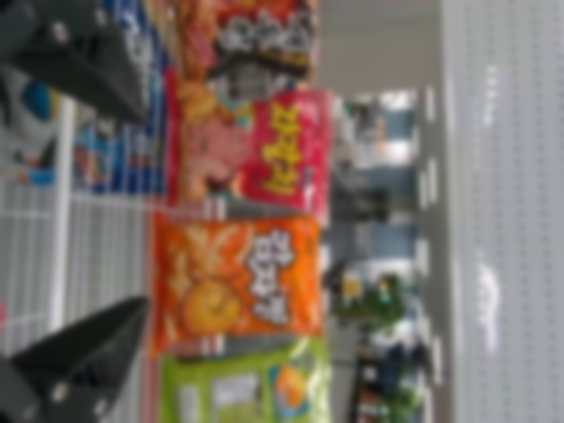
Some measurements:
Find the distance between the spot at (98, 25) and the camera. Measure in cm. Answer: About 11.7 cm
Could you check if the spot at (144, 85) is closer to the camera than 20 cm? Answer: No
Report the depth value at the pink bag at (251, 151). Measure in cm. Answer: About 42.8 cm
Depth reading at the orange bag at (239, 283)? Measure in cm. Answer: About 41.5 cm
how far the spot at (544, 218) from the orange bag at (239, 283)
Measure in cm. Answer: About 36.7 cm
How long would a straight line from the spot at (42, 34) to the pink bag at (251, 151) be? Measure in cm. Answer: About 33.3 cm
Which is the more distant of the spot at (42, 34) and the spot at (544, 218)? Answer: The spot at (544, 218)
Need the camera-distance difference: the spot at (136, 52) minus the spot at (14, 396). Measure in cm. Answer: About 36.3 cm
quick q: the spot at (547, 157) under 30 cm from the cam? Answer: No
